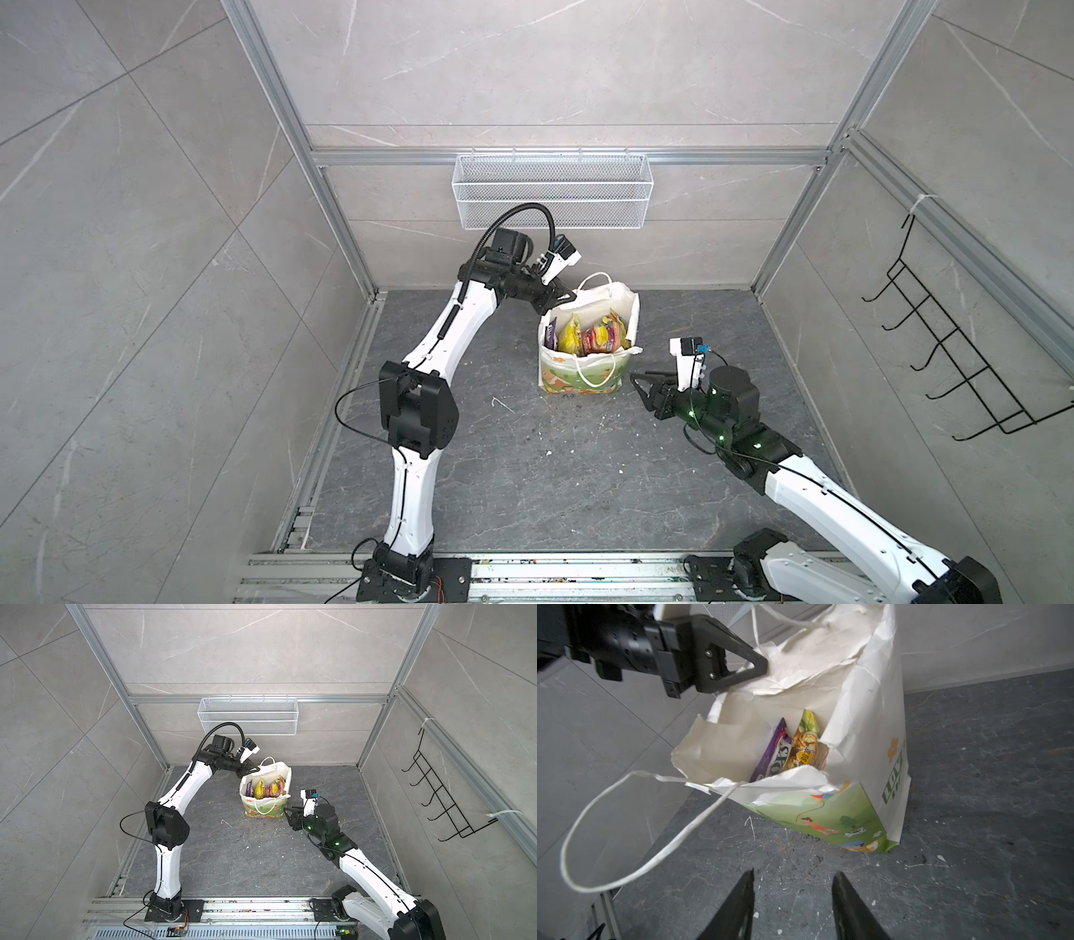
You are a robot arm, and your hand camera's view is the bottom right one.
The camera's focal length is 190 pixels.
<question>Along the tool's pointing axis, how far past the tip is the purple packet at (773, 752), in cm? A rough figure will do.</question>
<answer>20</answer>
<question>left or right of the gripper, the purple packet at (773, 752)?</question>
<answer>left</answer>
